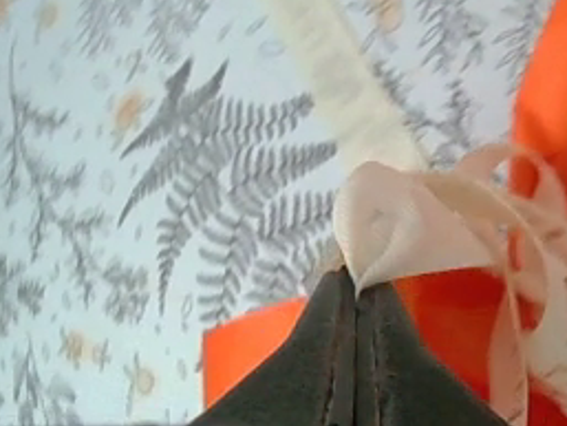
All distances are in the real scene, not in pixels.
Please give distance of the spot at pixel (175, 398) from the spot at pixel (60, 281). 8.2 centimetres
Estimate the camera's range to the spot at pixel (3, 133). 40.9 centimetres
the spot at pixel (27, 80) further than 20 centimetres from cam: yes
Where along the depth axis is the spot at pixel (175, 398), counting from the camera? 32.0 centimetres
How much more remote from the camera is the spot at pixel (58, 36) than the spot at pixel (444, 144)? 12.8 centimetres
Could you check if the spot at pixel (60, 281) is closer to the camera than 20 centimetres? no
